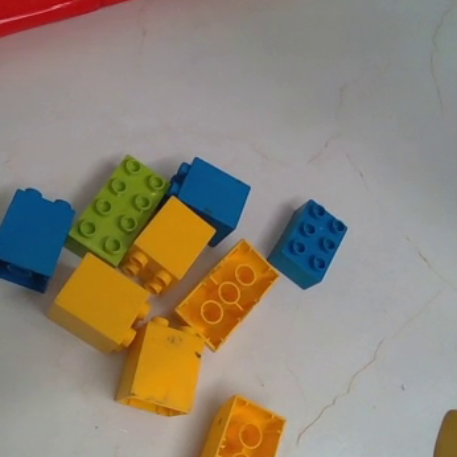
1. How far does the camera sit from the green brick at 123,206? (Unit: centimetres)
29.0
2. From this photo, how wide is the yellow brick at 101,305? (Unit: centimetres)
3.9
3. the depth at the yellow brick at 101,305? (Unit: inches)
10.0
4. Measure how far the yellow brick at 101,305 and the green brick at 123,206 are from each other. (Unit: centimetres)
6.3
